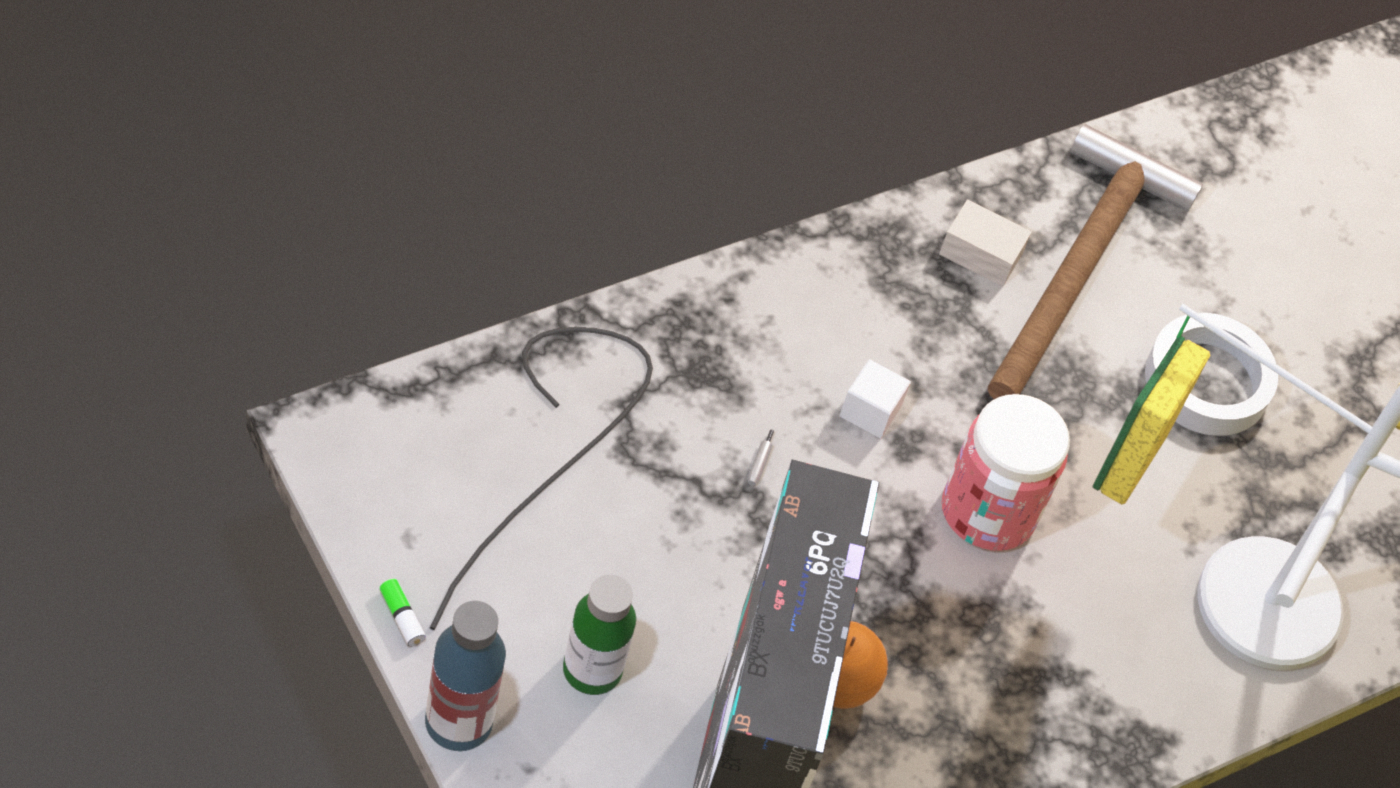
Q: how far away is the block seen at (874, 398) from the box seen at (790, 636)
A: roughly 1.5 ft
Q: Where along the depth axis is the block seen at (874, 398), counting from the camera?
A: roughly 6.9 ft
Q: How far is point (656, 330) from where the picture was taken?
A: roughly 7.1 ft
